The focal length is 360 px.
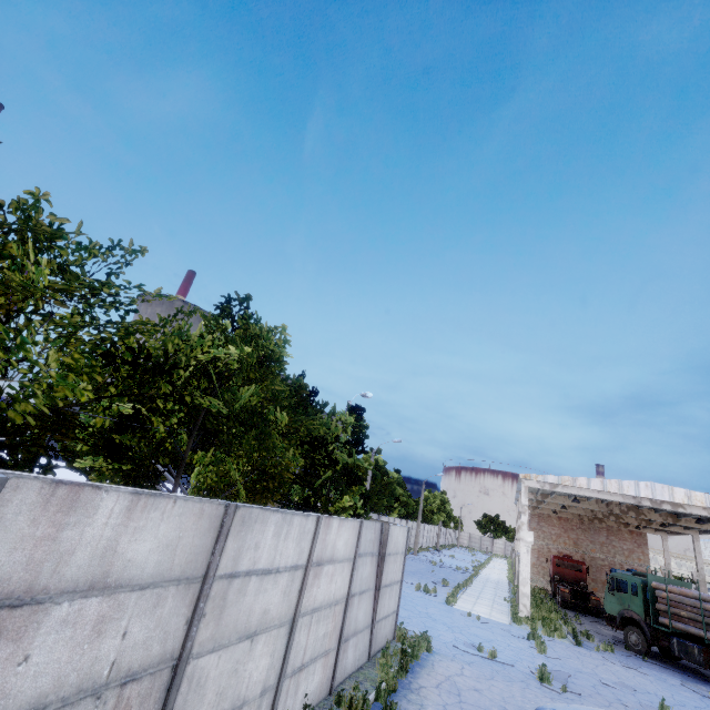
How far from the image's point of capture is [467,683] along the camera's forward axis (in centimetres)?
1052

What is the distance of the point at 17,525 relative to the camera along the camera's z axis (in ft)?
9.51

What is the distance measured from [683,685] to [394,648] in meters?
14.0

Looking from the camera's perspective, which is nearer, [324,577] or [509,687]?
[324,577]

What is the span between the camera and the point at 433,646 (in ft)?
42.9

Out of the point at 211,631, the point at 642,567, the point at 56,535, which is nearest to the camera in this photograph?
the point at 56,535

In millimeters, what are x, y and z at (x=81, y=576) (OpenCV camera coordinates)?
(-2580, 2088, 3350)

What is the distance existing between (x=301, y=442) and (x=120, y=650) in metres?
8.55

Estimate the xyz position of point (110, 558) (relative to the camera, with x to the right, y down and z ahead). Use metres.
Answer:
(-2.47, 2.06, 3.59)

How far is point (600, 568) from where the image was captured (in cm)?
3609

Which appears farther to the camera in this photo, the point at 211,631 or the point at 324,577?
the point at 324,577

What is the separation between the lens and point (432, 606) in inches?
761

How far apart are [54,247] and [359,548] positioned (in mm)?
9776

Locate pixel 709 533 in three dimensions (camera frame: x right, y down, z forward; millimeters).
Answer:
(27644, 13887, 27688)

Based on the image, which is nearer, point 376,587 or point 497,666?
point 376,587

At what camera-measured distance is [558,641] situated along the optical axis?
17.9 meters

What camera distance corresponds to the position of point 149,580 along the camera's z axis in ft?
13.1

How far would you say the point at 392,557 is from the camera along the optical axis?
40.5 feet

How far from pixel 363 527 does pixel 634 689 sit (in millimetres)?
12753

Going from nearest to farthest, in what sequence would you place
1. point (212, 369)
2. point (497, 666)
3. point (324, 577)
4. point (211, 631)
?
1. point (211, 631)
2. point (212, 369)
3. point (324, 577)
4. point (497, 666)

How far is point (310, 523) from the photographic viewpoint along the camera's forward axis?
702 centimetres

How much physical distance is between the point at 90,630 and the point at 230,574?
186 centimetres

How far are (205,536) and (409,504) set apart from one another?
55974 mm
